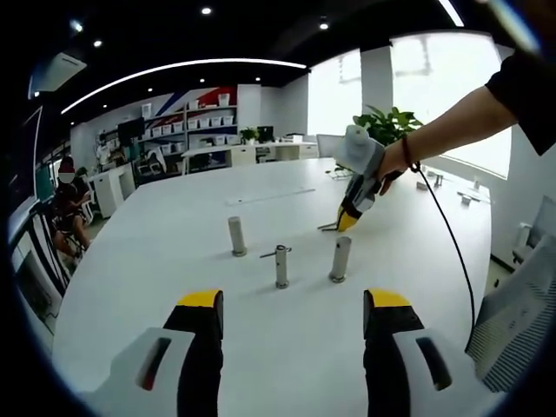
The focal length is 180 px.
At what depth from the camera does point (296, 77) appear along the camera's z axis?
4267 mm

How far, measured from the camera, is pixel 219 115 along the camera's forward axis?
14.850 ft

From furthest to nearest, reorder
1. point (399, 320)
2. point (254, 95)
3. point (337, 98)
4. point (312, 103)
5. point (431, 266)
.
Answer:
point (254, 95), point (312, 103), point (337, 98), point (431, 266), point (399, 320)

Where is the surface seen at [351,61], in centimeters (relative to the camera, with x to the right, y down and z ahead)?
(119.9, -288.4, 251.3)

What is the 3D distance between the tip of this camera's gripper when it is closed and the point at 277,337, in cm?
9.1

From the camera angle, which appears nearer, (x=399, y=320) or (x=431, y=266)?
(x=399, y=320)

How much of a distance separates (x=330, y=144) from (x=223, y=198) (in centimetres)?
148.5

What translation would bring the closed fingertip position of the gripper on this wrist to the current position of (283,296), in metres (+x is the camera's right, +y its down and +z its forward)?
(-0.010, 0.051, 0.103)

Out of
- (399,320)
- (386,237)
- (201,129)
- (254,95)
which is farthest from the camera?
(254,95)

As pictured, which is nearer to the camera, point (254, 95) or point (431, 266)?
point (431, 266)

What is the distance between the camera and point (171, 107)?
12.773 feet

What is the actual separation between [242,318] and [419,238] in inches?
14.73

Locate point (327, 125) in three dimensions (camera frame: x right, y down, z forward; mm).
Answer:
(852, -1876, 3666)

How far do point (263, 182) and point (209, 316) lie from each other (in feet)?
2.183

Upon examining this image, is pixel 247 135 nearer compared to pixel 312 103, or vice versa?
pixel 247 135

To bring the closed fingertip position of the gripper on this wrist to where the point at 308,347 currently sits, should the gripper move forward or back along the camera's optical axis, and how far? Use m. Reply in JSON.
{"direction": "forward", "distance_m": 0.036}

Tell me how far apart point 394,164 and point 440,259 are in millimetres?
207

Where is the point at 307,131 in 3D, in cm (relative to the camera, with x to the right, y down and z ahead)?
(46.6, -204.7, 441.5)

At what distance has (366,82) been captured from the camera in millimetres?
2313

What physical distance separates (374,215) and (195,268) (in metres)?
0.416

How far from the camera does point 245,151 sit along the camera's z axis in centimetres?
293.5

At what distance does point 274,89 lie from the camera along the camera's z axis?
5.152 meters

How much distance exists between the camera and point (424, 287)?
0.676 feet

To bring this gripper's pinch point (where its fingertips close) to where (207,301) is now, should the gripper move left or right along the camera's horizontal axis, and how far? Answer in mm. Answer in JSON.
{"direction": "left", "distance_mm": 48}

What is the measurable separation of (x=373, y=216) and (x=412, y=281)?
230 mm

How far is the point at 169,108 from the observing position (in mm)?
3876

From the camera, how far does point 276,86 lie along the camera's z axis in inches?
201.12
